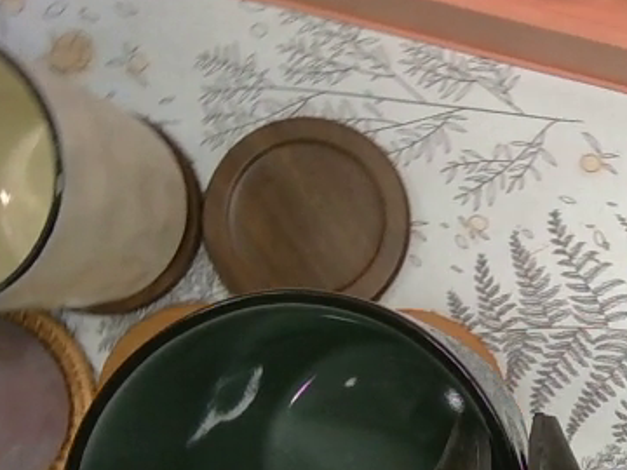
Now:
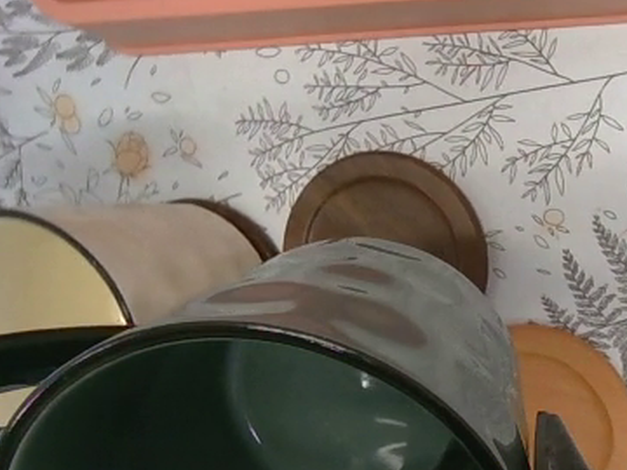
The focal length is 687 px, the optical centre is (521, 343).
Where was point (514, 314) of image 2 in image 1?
[421, 301]
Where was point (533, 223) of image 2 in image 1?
[458, 224]
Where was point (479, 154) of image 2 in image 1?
[426, 151]
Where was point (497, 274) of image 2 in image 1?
[413, 260]
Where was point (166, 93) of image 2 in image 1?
[132, 8]
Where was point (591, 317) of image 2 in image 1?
[489, 320]
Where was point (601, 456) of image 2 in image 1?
hidden
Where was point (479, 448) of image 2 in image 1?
on the gripper
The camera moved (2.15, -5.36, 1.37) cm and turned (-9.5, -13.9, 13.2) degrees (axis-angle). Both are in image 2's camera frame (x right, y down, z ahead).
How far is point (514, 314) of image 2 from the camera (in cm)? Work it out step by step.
Same point in image 1: (421, 301)
Lens distortion: small
With the camera's turn undone = (421, 301) rotated by (9.5, 13.9, -13.2) degrees = (567, 191)
Parallax in y = 191 - 314 = -123 px
Pixels from centre = 191 - 343 = -152 px
Depth = (focal length · move down - pixels from centre · move ahead) / parallax = (687 · (-5.36) - (-152) · 1.37) / (-123) = (-3682.32 - (-208.24)) / (-123) = -3474.08 / (-123) = 28.2 cm
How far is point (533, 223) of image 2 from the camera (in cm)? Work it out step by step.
Same point in image 1: (458, 224)
Lens distortion: small
With the camera's turn undone = (458, 224) rotated by (9.5, 13.9, -13.2) degrees = (585, 101)
Parallax in y = 101 - 223 = -122 px
Pixels from centre = 101 - 343 = -242 px
Depth = (focal length · move down - pixels from centre · move ahead) / parallax = (687 · (-5.36) - (-242) · 1.37) / (-122) = (-3682.32 - (-331.54)) / (-122) = -3350.78 / (-122) = 27.5 cm
